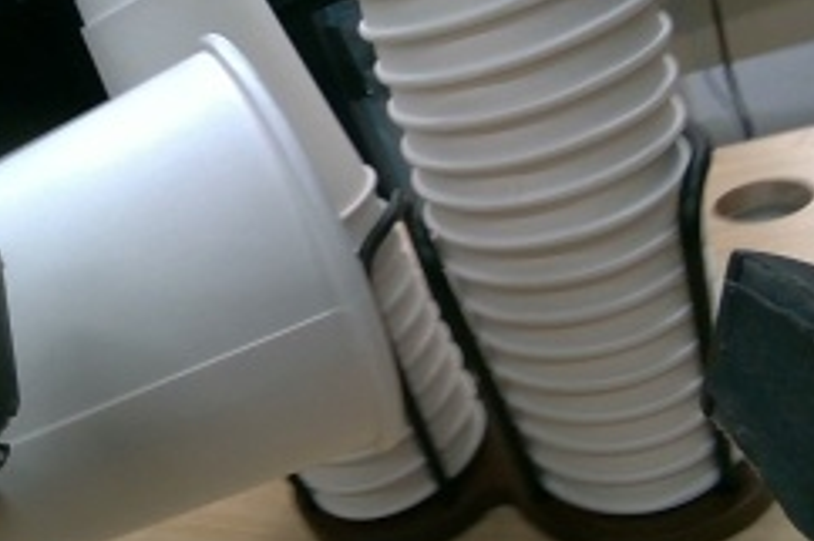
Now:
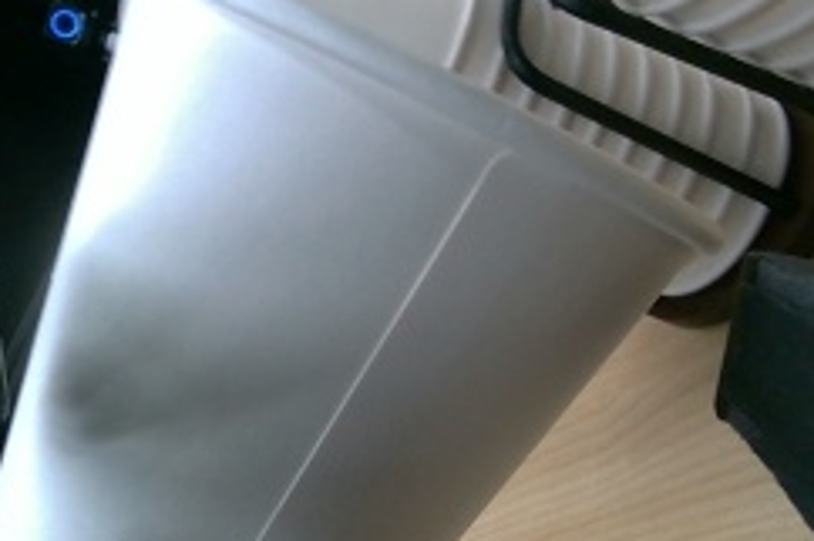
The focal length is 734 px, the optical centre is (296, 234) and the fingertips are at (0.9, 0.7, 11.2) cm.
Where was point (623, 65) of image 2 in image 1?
[419, 321]
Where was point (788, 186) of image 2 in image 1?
[456, 483]
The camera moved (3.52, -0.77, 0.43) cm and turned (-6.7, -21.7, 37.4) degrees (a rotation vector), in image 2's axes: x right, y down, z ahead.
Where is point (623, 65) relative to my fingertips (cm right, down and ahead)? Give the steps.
Match in image 1: (419, 321)
Lens distortion: small
With the camera's turn undone = (419, 321) rotated by (6.7, 21.7, -37.4) degrees = (724, 42)
Parallax in x = 724 − 623 = 101 px
Pixels from centre = 724 − 296 = 428 px
Depth = (focal length × move right − pixels from centre × move ahead) ÷ parallax = (734 × 3.52 − 428 × 0.43) ÷ 101 = (2583.68 − 184.04) ÷ 101 = 2399.64 ÷ 101 = 23.8 cm
Right of the camera = (x − centre x) × depth ÷ focal length = (623 − 296) × 23.8 ÷ 734 = 10.6 cm
Down from the camera = (y − centre y) × depth ÷ focal length = (65 − 234) × 23.8 ÷ 734 = -5.5 cm
Offset = (right, down, depth) − fingertips = (10.6, -5.5, 23.8) − (0.9, 0.7, 11.2) = (9.7, -6.2, 12.6) cm
If I closed now, would that point be between the fingertips? no
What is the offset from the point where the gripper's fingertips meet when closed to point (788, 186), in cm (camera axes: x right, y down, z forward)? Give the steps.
Match in image 1: (456, 483)
Lens distortion: small
With the camera's turn undone = (456, 483) rotated by (6.7, 21.7, -37.4) degrees = (885, 164)
Parallax in x = 885 − 788 = 97 px
Pixels from centre = 885 − 296 = 589 px
Depth = (focal length × move right − pixels from centre × move ahead) ÷ parallax = (734 × 3.52 − 589 × 0.43) ÷ 97 = (2583.68 − 253.27) ÷ 97 = 2330.41 ÷ 97 = 24.0 cm
Right of the camera ≈ 16.3 cm
Down from the camera ≈ -1.6 cm
Offset = (right, down, depth) − fingertips = (16.3, -1.6, 24.0) − (0.9, 0.7, 11.2) = (15.4, -2.3, 12.8) cm
If I closed now, would that point be between the fingertips? no
